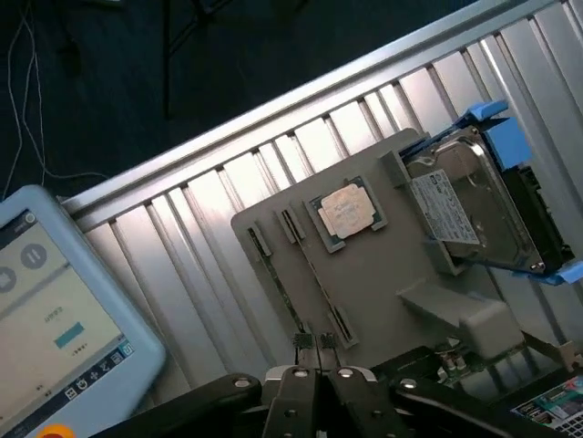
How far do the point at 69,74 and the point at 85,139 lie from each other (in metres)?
0.225

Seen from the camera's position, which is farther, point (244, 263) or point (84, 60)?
point (84, 60)

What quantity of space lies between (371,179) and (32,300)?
0.338 m

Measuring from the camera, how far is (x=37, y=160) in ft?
3.888

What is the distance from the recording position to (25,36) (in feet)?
3.900

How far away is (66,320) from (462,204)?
350 mm

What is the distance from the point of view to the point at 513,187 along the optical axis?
21.1 cm

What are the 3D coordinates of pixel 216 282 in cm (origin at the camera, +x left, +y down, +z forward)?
(7.4, 5.9, 35.8)

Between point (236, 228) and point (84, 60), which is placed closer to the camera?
point (236, 228)

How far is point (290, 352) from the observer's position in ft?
1.169

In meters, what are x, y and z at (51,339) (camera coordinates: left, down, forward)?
(0.218, 0.106, 0.323)

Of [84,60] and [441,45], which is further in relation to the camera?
[84,60]

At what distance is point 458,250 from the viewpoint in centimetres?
30.1

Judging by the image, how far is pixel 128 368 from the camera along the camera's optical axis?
319 millimetres

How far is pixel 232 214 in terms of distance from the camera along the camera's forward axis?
35.9 centimetres

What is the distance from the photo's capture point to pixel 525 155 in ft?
0.678

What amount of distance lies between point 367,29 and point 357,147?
40.10 inches

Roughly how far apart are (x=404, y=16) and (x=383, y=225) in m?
1.128

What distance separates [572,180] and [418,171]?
197 millimetres

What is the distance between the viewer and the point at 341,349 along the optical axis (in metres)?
0.352

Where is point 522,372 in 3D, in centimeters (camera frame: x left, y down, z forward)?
(-23.9, 15.4, 36.6)
